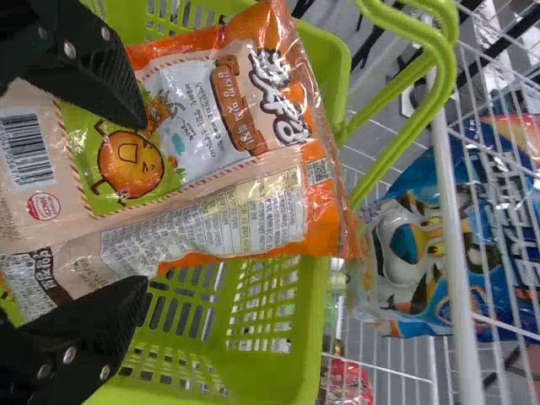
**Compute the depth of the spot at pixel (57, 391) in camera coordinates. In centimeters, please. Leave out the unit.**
9.8

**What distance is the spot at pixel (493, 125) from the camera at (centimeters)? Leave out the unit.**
40.2

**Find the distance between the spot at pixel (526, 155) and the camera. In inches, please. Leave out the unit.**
15.2

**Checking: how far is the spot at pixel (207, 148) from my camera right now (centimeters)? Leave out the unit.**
19.3

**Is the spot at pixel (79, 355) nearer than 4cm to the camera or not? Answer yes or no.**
no

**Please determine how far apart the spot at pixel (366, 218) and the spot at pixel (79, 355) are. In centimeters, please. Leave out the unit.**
44.8

